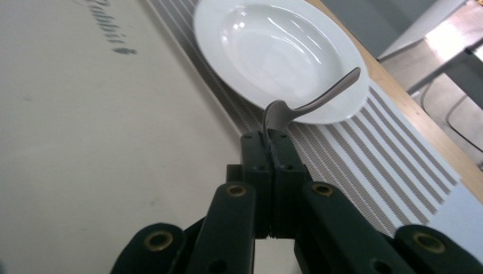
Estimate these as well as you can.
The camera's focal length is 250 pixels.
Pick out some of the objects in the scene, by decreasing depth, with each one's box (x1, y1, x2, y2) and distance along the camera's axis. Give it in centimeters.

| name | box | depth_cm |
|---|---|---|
| black chair | [408, 38, 483, 153] | 152.2 |
| white plate | [194, 0, 369, 123] | 29.7 |
| striped placemat | [147, 0, 459, 235] | 27.7 |

